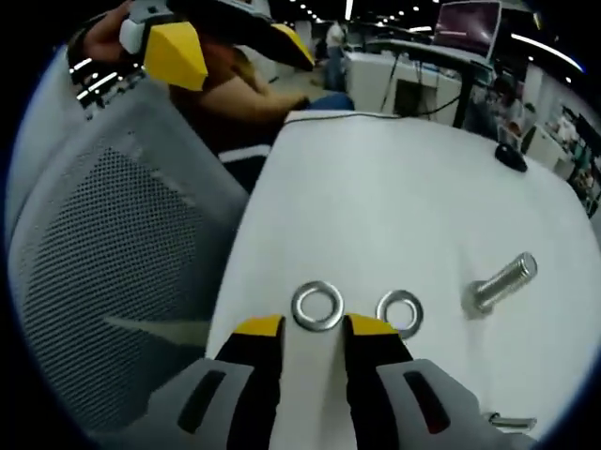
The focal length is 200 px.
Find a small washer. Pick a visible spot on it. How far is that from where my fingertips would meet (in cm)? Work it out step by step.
Where the fingertips would meet: at (313, 319), depth ≈ 12.5 cm
Small washer: at (310, 288), depth ≈ 13.7 cm
Forward = object depth - fingertip depth = 13.7 - 12.5 = 1.2 cm
Right of the fingertips ≈ -0.2 cm
Down from the fingertips ≈ -2.0 cm
Distance = √(forward² + right² + down²) = √(1.2² + (-0.2)² + (-2.0)²) = 2.3 cm
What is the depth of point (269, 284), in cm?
14.2
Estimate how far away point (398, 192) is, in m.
0.189
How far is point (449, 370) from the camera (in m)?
0.085
